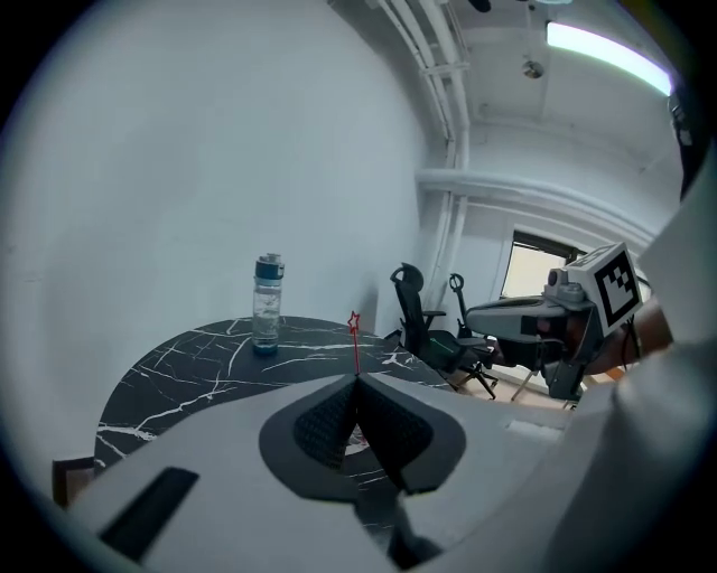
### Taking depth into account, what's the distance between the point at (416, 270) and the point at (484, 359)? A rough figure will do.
109 centimetres

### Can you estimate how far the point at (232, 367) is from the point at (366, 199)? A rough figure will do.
118 centimetres

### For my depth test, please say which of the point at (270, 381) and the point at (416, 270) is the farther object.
the point at (416, 270)

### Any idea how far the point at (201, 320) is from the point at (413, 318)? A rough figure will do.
113 centimetres

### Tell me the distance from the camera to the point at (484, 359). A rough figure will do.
123 centimetres

